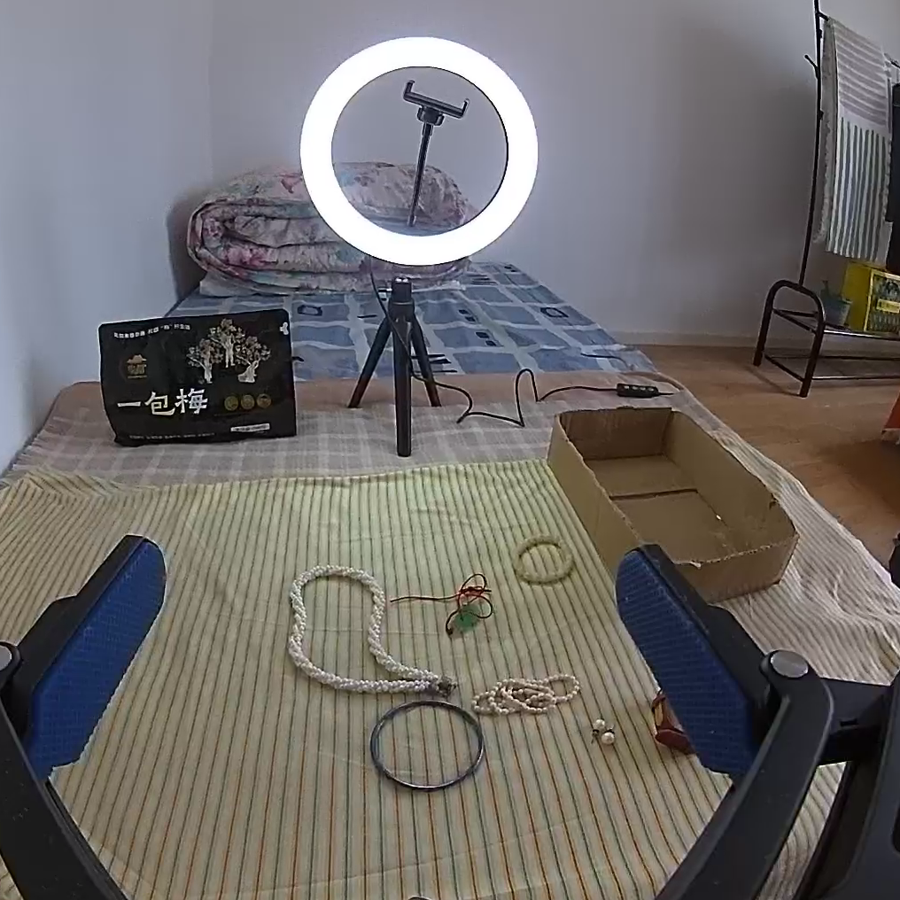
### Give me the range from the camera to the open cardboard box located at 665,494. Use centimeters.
Roughly 53 cm from the viewpoint.

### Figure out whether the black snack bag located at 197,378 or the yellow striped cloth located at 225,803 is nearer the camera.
The yellow striped cloth is nearer the lens.

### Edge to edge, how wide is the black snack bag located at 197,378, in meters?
Maybe 0.15 m.

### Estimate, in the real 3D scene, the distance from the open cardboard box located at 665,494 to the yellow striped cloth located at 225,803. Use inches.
The distance is about 20 in.

